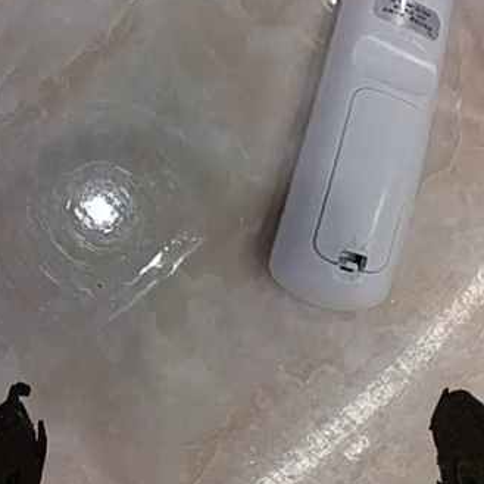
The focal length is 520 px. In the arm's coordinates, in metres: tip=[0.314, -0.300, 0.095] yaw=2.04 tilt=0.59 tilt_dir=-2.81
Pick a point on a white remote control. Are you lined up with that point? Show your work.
White remote control: at (349, 206)
Where the gripper would land: (210, 344)
Error right in the picture ~ 0.045 m
Error up in the picture ~ 0.048 m
Picture right, in the arm's axes = (cos(yaw), sin(yaw)) = (cos(2.04), sin(2.04)) = (-0.452, 0.892)
Picture up, in the arm's axes = (-sin(yaw), cos(yaw)) = (-0.892, -0.452)
Move = error right * picture right + error up * picture up = 0.045 * (-0.452, 0.892) + 0.048 * (-0.892, -0.452) = (-0.063, 0.018) m
Target = tip + move = (0.314, -0.300) + (-0.063, 0.018) = (0.251, -0.282) m
Length of the move = sqrt((-0.063)**2 + 0.018**2) = 0.066 m
Lined up (within 0.02 m)? 0.066 >= 0.02, so no
